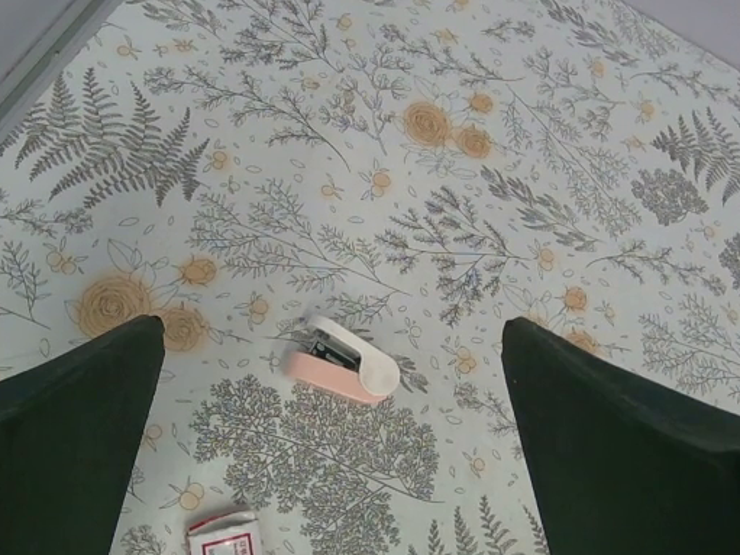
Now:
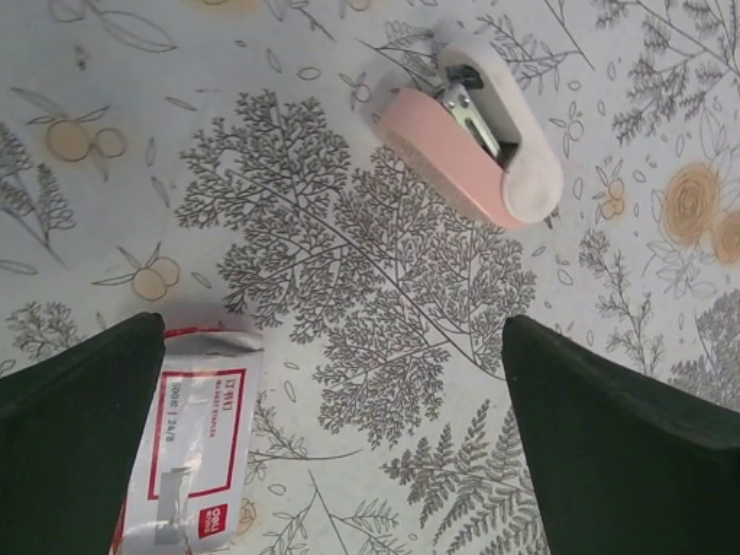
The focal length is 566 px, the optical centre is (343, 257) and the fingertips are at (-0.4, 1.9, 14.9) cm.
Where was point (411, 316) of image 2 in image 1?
[352, 476]
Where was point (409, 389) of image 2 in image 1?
[370, 526]
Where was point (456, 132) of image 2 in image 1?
[323, 364]
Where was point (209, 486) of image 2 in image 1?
out of view
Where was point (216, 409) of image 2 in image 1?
out of view
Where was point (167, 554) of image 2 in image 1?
out of view
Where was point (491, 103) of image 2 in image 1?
[337, 342]
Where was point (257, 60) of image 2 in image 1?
[215, 366]
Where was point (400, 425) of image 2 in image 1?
[374, 553]
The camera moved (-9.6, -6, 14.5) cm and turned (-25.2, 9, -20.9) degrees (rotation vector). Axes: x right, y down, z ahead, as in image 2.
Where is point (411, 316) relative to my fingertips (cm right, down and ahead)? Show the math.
Same point in image 1: (352, 476)
Lens distortion: small
With the camera's turn undone = (352, 476) rotated by (25.2, -9, 20.9) degrees = (234, 197)
Disparity in x = 234 - 411 = -177 px
Pixels from centre = 234 - 343 = -109 px
Depth = (focal length · move right - pixels from centre · move ahead) / disparity = (566 · (-9.6) - (-109) · 14.5) / (-177) = (-5433.6 - (-1580.5)) / (-177) = -3853.1 / (-177) = 21.8 cm
Right of the camera = (x - centre x) · depth / focal length = (411 - 343) · 21.8 / 566 = 2.6 cm
Down from the camera = (y - centre y) · depth / focal length = (316 - 257) · 21.8 / 566 = 2.3 cm
From the fingertips = (right, down, depth) - fingertips = (2.6, 2.3, 21.8) - (-0.4, 1.9, 14.9) = (3.0, 0.4, 6.9) cm
Between the fingers? no
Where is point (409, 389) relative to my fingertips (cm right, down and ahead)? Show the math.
Same point in image 1: (370, 526)
Lens distortion: small
With the camera's turn undone = (370, 526) rotated by (25.2, -9, 20.9) degrees = (236, 243)
Disparity in x = 236 - 409 = -173 px
Pixels from centre = 236 - 343 = -107 px
Depth = (focal length · move right - pixels from centre · move ahead) / disparity = (566 · (-9.6) - (-107) · 14.5) / (-173) = (-5433.6 - (-1551.5)) / (-173) = -3882.1 / (-173) = 22.4 cm
Right of the camera = (x - centre x) · depth / focal length = (409 - 343) · 22.4 / 566 = 2.6 cm
Down from the camera = (y - centre y) · depth / focal length = (389 - 257) · 22.4 / 566 = 5.2 cm
From the fingertips = (right, down, depth) - fingertips = (2.6, 5.2, 22.4) - (-0.4, 1.9, 14.9) = (3.0, 3.3, 7.5) cm
Between the fingers? no
